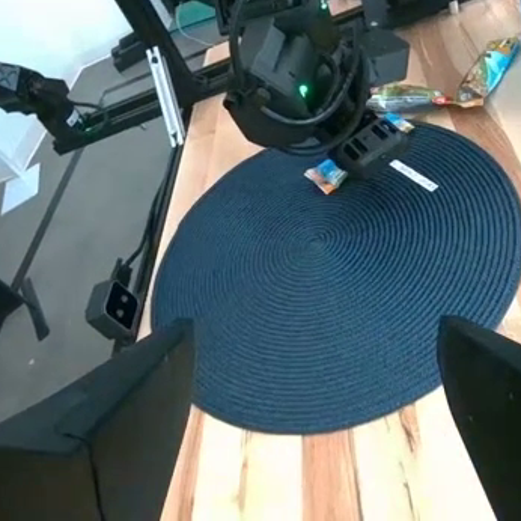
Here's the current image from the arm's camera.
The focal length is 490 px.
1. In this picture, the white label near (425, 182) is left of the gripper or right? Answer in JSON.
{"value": "right"}
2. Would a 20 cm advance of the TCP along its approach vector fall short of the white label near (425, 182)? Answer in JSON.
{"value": true}
